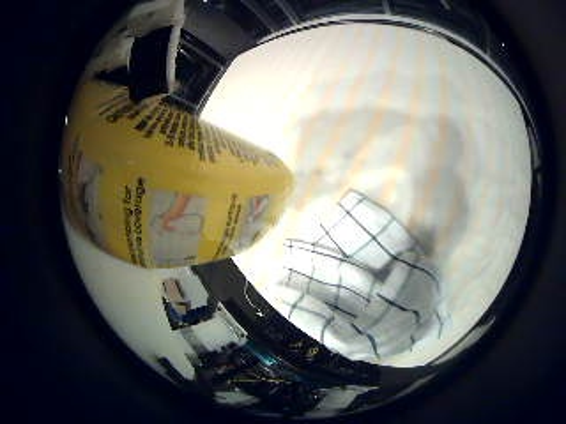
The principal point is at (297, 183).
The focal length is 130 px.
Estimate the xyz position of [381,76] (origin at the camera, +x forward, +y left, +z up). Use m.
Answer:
(0.247, -0.193, 0.237)

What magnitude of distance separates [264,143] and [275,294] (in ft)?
1.19

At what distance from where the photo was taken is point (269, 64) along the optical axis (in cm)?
51.4

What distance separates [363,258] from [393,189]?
122mm

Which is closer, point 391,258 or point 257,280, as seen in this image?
point 391,258

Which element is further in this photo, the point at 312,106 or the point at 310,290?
the point at 312,106

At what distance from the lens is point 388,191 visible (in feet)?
0.65

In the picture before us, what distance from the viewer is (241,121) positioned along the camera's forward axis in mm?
465

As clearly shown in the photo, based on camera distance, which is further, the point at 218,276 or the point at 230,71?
the point at 218,276

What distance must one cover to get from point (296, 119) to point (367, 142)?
0.19 m

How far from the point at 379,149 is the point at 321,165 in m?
0.12

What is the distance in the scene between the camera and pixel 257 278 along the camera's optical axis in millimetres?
276

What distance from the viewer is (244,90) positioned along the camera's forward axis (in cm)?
54.0

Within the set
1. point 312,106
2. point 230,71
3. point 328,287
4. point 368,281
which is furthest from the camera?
point 230,71

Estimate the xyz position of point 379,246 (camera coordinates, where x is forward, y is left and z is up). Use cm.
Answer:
(16.5, -11.4, -10.8)

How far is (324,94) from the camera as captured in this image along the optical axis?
1.017 ft

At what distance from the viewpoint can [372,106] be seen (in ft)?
0.80

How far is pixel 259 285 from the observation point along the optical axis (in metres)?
0.27

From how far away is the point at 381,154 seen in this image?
0.22 metres

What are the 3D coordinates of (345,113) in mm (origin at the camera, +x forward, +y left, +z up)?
(270, -95, 131)

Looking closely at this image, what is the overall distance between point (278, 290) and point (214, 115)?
85.9 cm

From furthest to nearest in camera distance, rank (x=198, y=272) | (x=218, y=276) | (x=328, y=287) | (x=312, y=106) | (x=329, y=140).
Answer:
(x=198, y=272), (x=218, y=276), (x=312, y=106), (x=329, y=140), (x=328, y=287)

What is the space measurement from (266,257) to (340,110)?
1.253ft
